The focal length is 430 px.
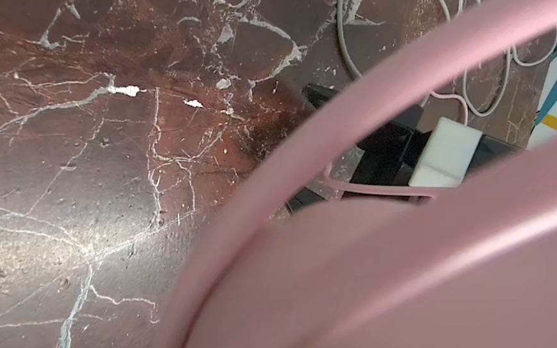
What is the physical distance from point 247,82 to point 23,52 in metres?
0.16

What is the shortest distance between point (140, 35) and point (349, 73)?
0.700 feet

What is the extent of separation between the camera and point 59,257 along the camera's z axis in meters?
0.24

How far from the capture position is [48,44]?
0.668 ft

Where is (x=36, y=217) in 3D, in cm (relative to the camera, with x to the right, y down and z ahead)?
(-14.0, 2.5, 22.6)

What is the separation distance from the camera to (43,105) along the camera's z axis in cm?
21.1

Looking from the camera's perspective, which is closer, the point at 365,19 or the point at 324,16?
the point at 324,16

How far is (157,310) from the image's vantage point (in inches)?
12.40

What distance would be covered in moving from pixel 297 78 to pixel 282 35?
3.9 centimetres

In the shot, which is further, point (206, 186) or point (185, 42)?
point (206, 186)

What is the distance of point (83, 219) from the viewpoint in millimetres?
250

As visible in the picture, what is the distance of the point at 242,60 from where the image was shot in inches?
12.12

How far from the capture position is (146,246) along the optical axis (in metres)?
0.29

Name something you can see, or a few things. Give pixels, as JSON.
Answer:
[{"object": "pink headband", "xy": [419, 287]}]

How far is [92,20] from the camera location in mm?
218

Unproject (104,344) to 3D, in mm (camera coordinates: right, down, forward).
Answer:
(-122, 112, 289)

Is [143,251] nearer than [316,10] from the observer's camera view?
Yes

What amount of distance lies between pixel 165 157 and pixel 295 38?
5.36 inches
